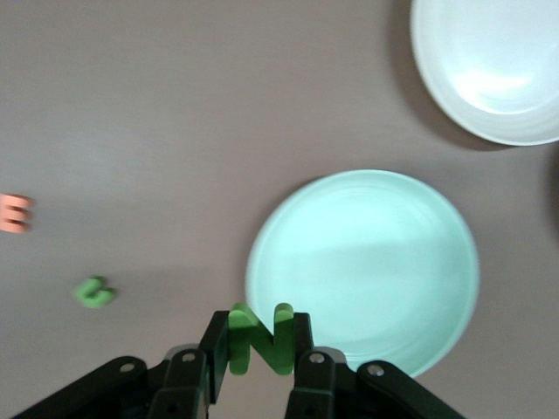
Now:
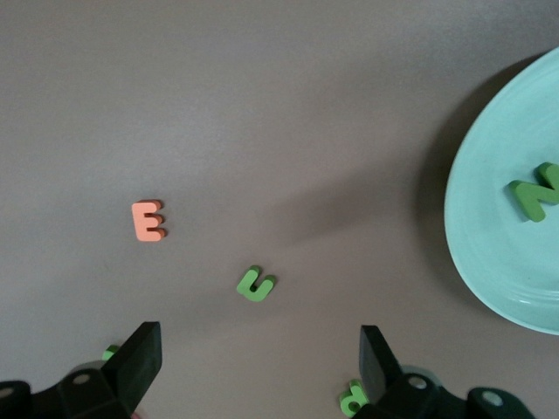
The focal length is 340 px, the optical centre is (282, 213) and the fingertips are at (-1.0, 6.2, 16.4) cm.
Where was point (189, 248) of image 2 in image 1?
[45, 247]
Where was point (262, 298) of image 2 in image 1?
[95, 305]
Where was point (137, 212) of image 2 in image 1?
[6, 203]
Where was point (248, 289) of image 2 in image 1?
[85, 295]
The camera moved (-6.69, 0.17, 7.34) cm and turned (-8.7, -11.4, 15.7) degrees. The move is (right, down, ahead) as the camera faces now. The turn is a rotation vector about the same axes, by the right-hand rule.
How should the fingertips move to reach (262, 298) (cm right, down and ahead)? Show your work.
In image 1: (95, 305)
Lens distortion: small
Without the rotation = (95, 305) rotated by (8.7, 11.4, -15.7) degrees = (201, 280)
Disparity in x = 201 - 262 = -61 px
Pixels from centre = 201 - 282 = -81 px
Depth = (focal length × move right - pixels from centre × move ahead) / disparity = (340 × (-6.69) - (-81) × 7.34) / (-61) = (-2274.6 - (-594.54)) / (-61) = -1680.06 / (-61) = 27.5 cm
Right of the camera = (x - centre x) × depth / focal length = (262 - 282) × 27.5 / 340 = -1.6 cm
Down from the camera = (y - centre y) × depth / focal length = (298 - 213) × 27.5 / 340 = 6.9 cm
From the fingertips = (right, down, depth) - fingertips = (-1.6, 6.9, 27.5) - (-1.0, 6.2, 16.4) = (-0.6, 0.7, 11.1) cm
Between the fingers? no
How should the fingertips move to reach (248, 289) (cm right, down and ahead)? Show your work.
In image 1: (85, 295)
Lens distortion: small
Without the rotation = (85, 295) rotated by (8.7, 11.4, -15.7) degrees = (190, 274)
Disparity in x = 190 - 248 = -58 px
Pixels from centre = 190 - 282 = -92 px
Depth = (focal length × move right - pixels from centre × move ahead) / disparity = (340 × (-6.69) - (-92) × 7.34) / (-58) = (-2274.6 - (-675.28)) / (-58) = -1599.32 / (-58) = 27.6 cm
Right of the camera = (x - centre x) × depth / focal length = (248 - 282) × 27.6 / 340 = -2.8 cm
Down from the camera = (y - centre y) × depth / focal length = (289 - 213) × 27.6 / 340 = 6.2 cm
From the fingertips = (right, down, depth) - fingertips = (-2.8, 6.2, 27.6) - (-1.0, 6.2, 16.4) = (-1.8, 0.0, 11.2) cm
Between the fingers? no
